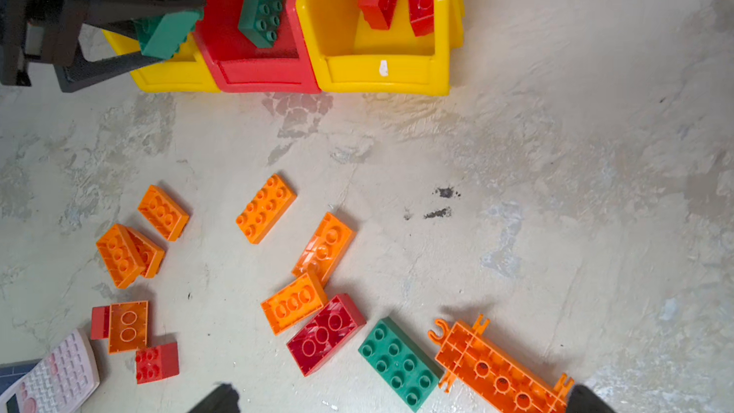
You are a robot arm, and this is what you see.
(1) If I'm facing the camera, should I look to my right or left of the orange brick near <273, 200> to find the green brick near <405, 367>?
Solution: left
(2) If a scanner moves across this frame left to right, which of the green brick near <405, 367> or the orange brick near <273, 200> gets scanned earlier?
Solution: the orange brick
